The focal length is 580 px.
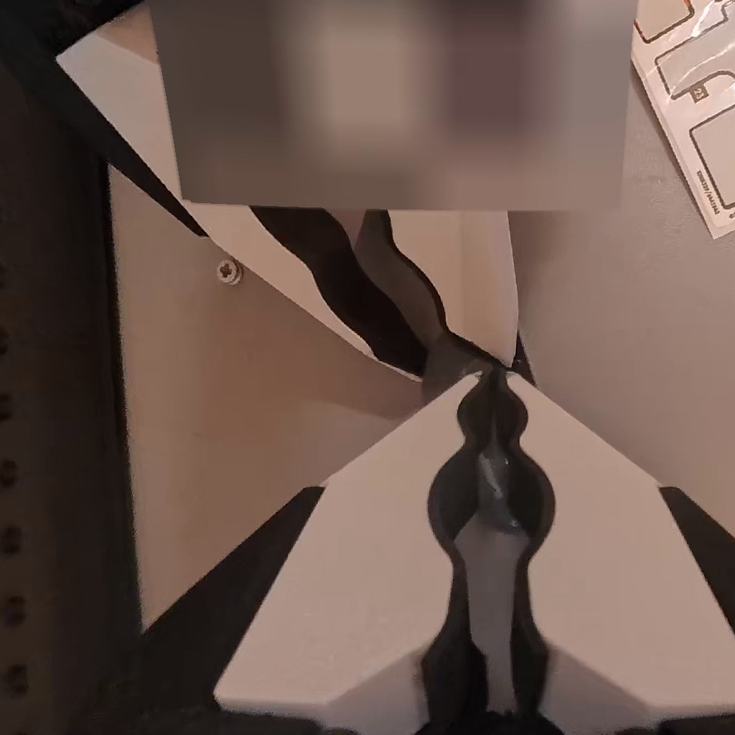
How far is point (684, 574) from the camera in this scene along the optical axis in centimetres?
6.9

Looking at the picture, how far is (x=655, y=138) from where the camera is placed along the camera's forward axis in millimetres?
153

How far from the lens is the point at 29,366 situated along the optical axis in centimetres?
21.6

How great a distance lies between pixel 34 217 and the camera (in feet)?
0.741

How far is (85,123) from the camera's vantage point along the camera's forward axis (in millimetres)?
139

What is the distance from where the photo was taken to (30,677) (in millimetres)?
199

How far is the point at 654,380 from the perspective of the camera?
14.3 cm

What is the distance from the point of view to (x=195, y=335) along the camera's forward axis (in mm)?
215
